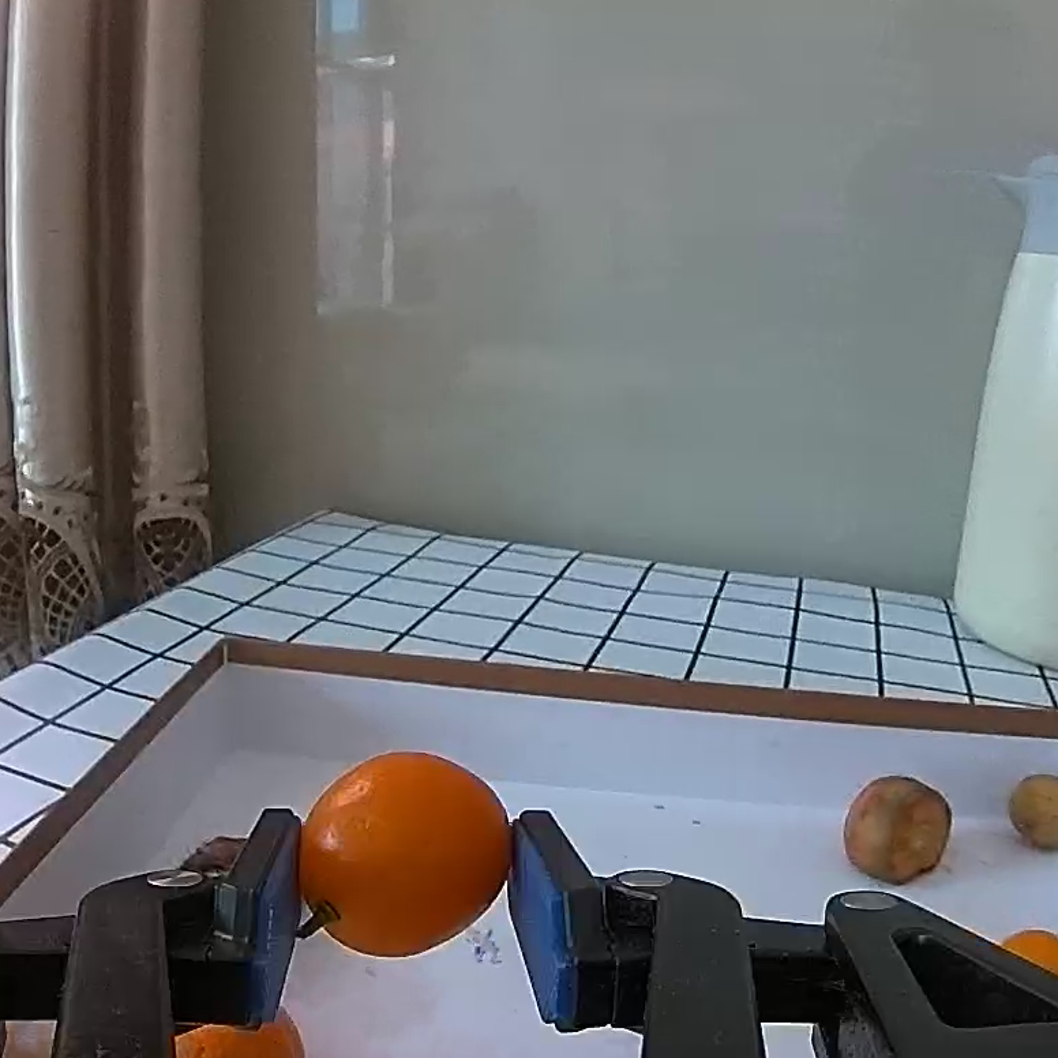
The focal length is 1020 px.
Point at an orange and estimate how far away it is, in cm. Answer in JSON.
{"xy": [405, 851], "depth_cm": 13.8}
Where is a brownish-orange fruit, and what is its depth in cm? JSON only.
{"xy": [897, 826], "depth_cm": 30.5}
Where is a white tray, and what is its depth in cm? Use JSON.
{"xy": [723, 783], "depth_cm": 35.8}
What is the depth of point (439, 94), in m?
0.648
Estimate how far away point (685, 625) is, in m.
0.547
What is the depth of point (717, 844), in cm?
33.4
